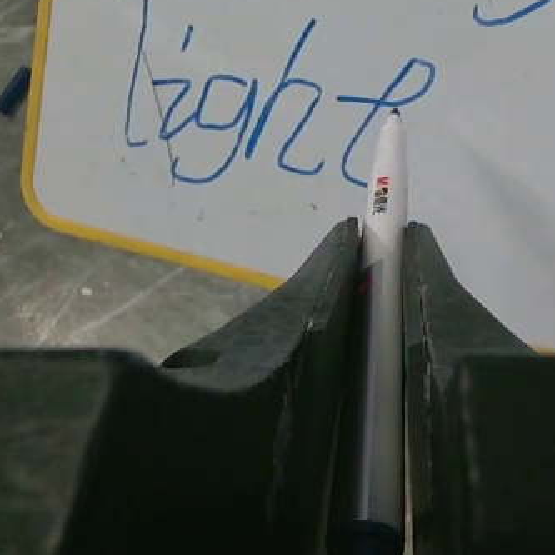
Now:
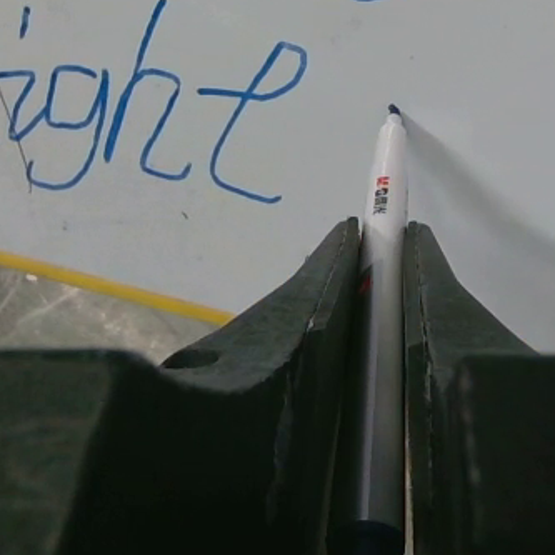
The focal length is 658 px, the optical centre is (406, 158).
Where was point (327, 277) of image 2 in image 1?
on the gripper
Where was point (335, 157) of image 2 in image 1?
[455, 155]
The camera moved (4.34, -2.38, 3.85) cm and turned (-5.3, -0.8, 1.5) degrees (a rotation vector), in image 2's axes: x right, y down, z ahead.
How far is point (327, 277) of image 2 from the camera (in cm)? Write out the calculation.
Same point in image 1: it moves with the camera, so can't triangulate
Estimated depth ≈ 11.1 cm
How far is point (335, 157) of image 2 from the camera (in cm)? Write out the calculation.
Same point in image 1: (455, 155)
Lens distortion: small
Corrected for the turn = (455, 155) rotated by (5.3, 0.8, -1.5) degrees = (464, 92)
Shift in x = 464 − 335 = 129 px
Pixels from centre = 464 − 406 = 58 px
Depth = (focal length × move right − pixels from centre × move ahead) / shift = (658 × 4.34 − 58 × 3.85) / 129 = (2855.72 − 223.3) / 129 = 2632.42 / 129 = 20.4 cm
